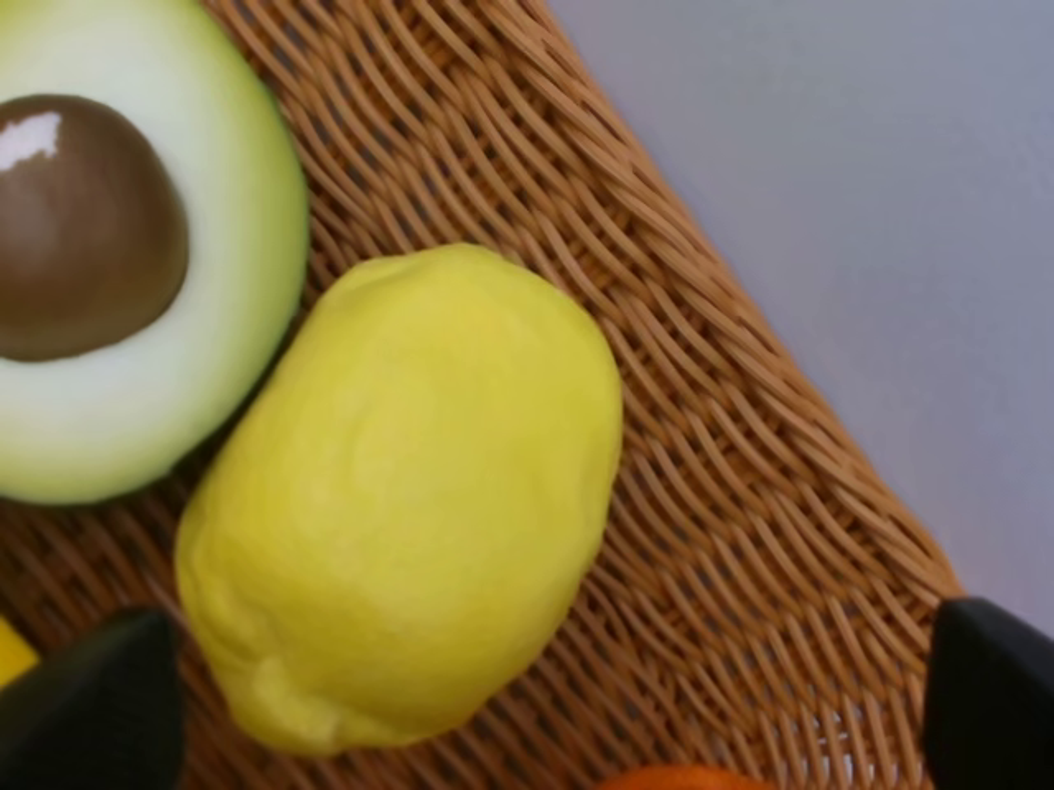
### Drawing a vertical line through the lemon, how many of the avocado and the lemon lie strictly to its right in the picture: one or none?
none

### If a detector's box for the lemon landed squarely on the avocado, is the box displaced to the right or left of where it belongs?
left

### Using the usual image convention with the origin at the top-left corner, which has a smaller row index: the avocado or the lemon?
the avocado

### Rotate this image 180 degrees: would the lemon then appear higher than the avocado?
yes

